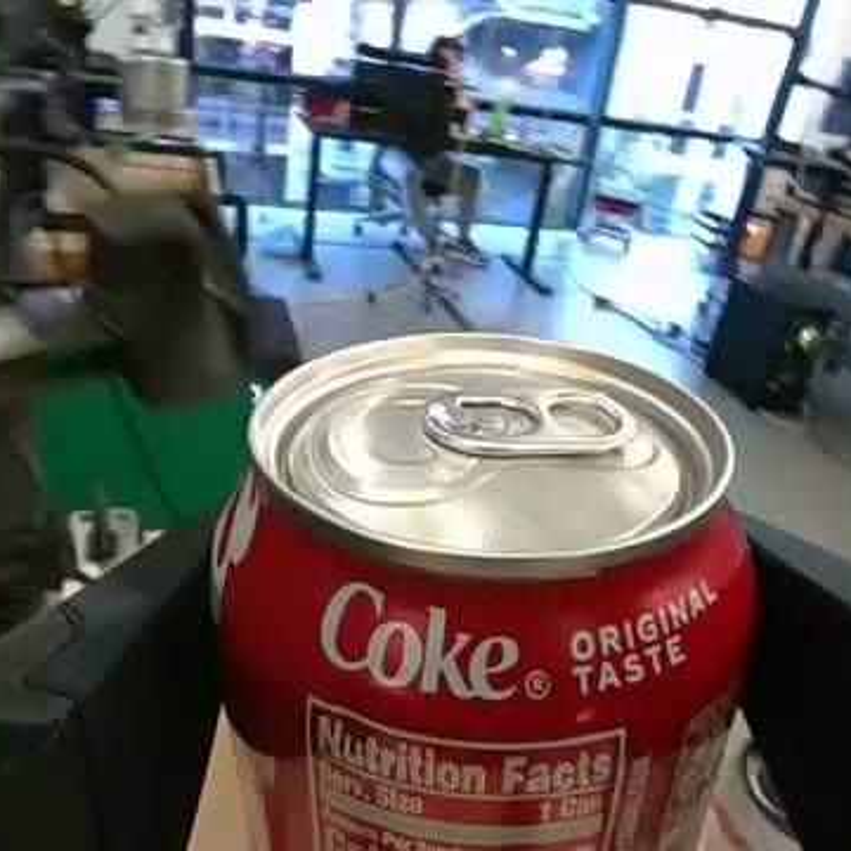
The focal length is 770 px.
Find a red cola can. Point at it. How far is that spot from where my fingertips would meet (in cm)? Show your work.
Where the fingertips would meet: pixel (494, 550), depth ≈ 10.9 cm
Red cola can: pixel (485, 587), depth ≈ 6.9 cm
Ahead = object depth - fingertip depth = 6.9 - 10.9 = -4.0 cm
Right of the fingertips ≈ -0.5 cm
Down from the fingertips ≈ -0.3 cm
Total distance = √(ahead² + right² + down²) = √((-4.0)² + (-0.5)² + (-0.3)²) = 4.0 cm
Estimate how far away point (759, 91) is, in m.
4.323
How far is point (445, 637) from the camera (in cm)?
6.9
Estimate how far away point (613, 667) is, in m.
0.070
